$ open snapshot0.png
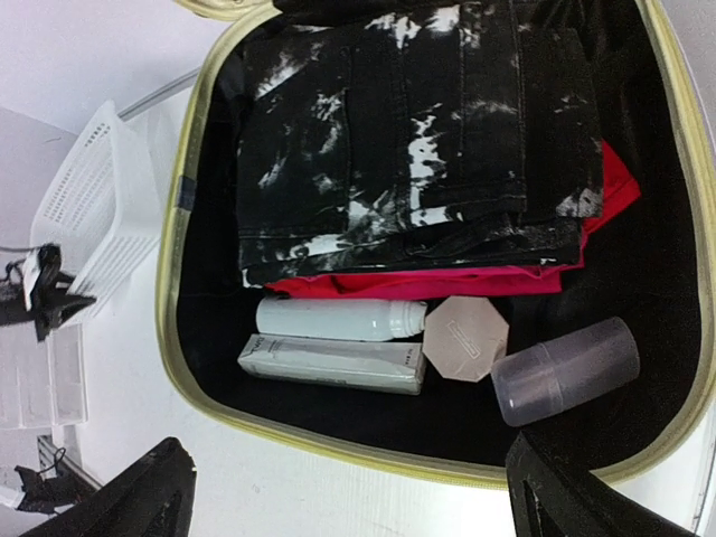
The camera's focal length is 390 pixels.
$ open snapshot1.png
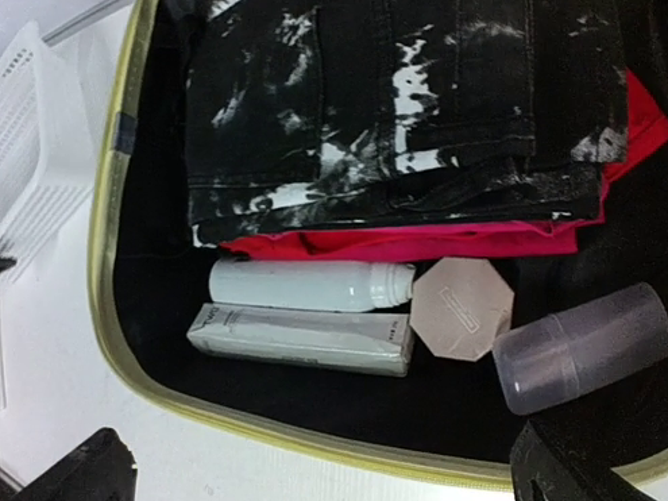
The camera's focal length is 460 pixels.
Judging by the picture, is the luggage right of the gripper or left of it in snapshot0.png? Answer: left
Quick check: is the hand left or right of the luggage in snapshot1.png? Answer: right
